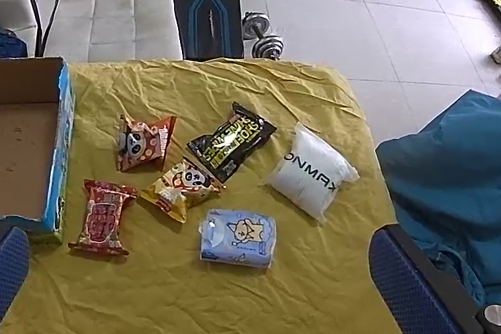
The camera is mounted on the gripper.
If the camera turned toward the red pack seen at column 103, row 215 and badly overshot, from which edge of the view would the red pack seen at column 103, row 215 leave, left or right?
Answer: right
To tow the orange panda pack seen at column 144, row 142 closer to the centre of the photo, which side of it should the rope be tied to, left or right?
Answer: right
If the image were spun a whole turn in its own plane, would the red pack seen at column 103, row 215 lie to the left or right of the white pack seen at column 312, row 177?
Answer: left
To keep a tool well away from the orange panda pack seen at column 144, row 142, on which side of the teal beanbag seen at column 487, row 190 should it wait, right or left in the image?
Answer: right
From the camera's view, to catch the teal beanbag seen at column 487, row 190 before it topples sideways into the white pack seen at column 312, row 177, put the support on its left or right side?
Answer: left
